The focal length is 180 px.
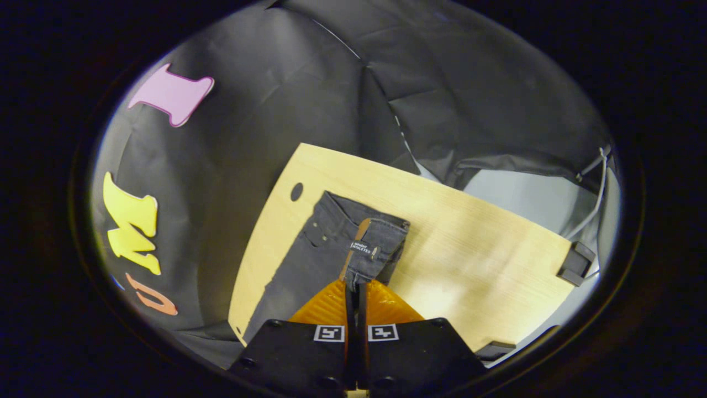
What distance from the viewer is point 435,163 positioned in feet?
2.67

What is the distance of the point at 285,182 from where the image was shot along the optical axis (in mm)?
470

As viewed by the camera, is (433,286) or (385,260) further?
(433,286)

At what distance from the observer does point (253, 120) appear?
1.152ft

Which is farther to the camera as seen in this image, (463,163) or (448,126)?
(463,163)

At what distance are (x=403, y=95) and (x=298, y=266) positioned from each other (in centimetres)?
68.4

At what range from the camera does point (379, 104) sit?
0.55m

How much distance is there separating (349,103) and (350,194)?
363 mm

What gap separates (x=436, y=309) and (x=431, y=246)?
96 mm

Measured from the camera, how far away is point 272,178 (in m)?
0.50

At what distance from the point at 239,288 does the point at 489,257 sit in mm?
735

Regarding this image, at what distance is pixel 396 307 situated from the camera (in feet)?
0.28

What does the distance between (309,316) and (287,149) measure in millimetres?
518

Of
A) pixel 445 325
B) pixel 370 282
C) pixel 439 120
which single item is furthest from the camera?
pixel 439 120

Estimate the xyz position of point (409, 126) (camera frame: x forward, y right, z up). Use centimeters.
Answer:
(66.2, 23.6, 37.7)

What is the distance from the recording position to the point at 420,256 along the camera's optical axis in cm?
20.4

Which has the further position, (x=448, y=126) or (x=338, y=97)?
(x=448, y=126)

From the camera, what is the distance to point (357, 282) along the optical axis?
0.405 ft

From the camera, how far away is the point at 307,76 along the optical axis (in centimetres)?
34.3

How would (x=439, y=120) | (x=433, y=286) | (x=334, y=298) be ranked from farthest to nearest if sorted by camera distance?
1. (x=439, y=120)
2. (x=433, y=286)
3. (x=334, y=298)

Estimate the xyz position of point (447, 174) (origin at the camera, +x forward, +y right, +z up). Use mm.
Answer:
(812, 483, 169)

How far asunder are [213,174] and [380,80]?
606mm

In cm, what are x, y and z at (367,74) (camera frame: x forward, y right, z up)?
(41.9, 4.1, 47.3)
